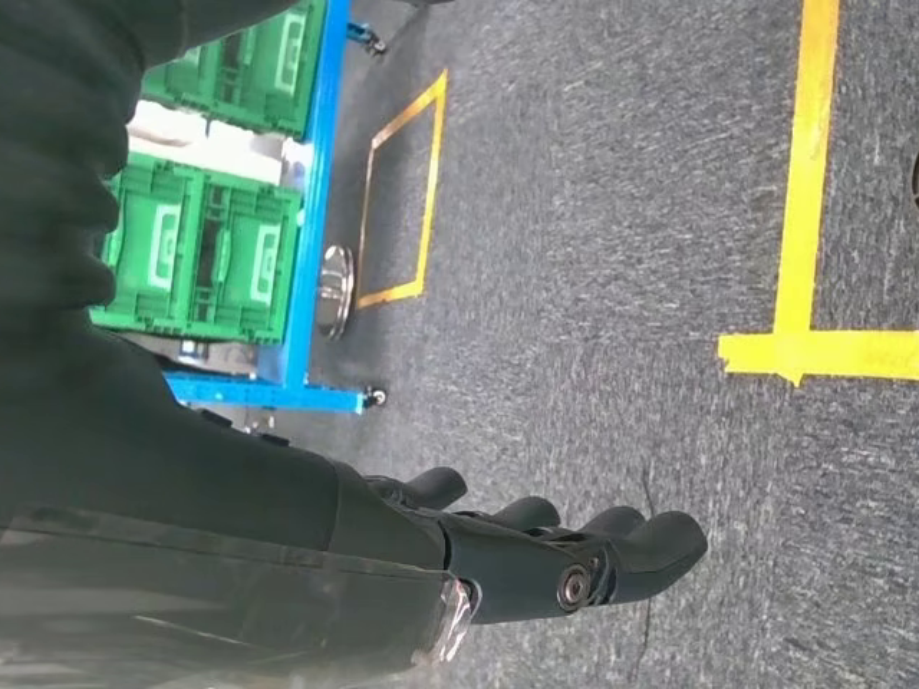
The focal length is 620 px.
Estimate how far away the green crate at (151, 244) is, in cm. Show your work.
Actual size ≈ 27.1 cm
Edges: (139, 330), (160, 160)
Apparent size = sqrt((160 - 139)^2 + (330 - 160)^2) = 171 px
Depth = focal length * actual size / apparent size = 620 * 27.1 / 171 = 98.3 cm
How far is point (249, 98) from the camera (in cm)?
108.6
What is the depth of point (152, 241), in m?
0.97
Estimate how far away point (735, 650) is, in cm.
45.7
